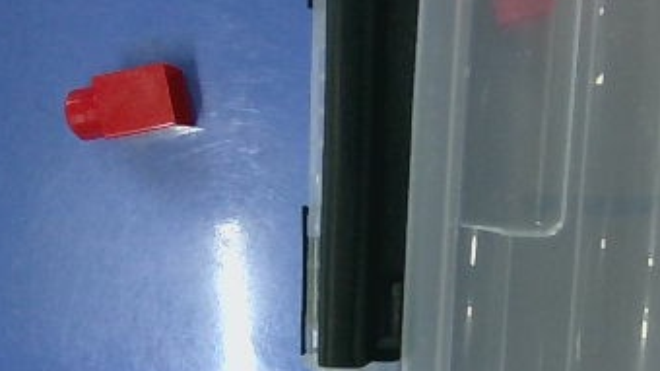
width of the red block at (x=136, y=100)?
[A] 62 millimeters [B] 31 millimeters [C] 123 millimeters [D] 16 millimeters
Answer:
B
The red block at (x=136, y=100) length?
[A] 40 millimeters [B] 88 millimeters [C] 60 millimeters
Answer:
C
